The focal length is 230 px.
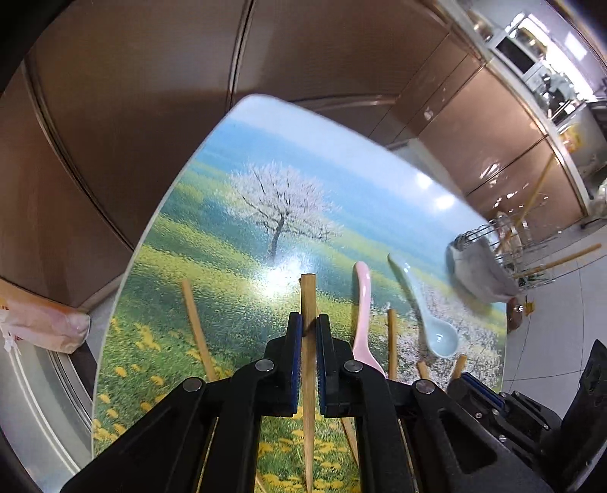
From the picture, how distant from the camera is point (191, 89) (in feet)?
0.73

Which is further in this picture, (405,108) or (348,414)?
(405,108)

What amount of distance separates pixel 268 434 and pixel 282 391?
152 mm

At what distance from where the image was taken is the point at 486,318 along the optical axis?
310 mm

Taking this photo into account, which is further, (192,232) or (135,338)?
(192,232)

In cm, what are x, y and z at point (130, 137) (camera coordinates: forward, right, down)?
(21.5, -23.9, -16.2)

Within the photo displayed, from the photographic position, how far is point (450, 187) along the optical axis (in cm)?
113.5

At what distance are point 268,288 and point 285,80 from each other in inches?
13.55

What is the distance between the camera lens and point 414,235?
30.1 centimetres

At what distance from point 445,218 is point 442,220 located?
1.1 cm

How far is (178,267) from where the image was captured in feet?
0.62

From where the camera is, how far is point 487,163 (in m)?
0.87

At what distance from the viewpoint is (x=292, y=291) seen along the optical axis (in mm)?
219

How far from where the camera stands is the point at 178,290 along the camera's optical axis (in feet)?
0.60

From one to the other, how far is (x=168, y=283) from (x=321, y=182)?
20.5 cm

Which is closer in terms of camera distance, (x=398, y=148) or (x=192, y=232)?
(x=192, y=232)

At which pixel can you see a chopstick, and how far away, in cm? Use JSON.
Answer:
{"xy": [308, 300], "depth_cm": 11.9}

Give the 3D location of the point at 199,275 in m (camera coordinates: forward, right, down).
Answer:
(0.195, -0.098, 0.016)
